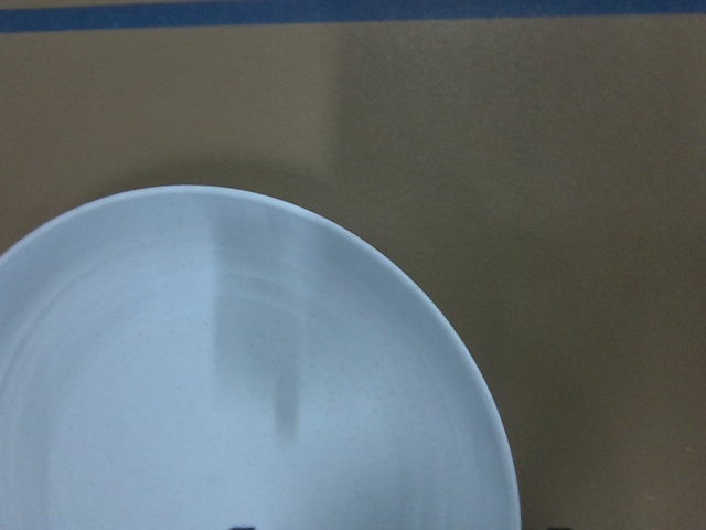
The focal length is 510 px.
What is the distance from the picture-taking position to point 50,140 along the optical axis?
222 millimetres

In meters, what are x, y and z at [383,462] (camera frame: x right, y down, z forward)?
(0.012, 0.077, 0.196)

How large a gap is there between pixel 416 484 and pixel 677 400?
10.5 cm

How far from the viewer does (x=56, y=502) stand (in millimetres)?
212

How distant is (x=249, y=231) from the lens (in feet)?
0.616

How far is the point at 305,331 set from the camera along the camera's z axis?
0.655 feet

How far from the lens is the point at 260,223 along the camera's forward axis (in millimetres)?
185

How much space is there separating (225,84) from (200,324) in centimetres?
9.9

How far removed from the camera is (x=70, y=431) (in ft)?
0.692

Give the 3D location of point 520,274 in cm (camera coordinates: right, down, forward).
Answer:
(6.6, 0.4, 20.1)

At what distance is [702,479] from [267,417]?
0.557ft

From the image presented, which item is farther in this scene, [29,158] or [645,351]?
[29,158]

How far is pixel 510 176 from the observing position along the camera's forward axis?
20.0cm

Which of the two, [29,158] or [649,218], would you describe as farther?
[29,158]

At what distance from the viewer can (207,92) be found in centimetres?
21.1

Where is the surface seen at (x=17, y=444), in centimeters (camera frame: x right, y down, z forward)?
(-13.8, 7.5, 20.8)

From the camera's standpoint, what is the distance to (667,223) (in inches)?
7.59

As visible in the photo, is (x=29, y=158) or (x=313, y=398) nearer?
(x=313, y=398)

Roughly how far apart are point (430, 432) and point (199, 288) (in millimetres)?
105

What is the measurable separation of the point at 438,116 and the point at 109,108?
0.138m

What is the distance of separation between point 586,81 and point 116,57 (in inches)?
7.52
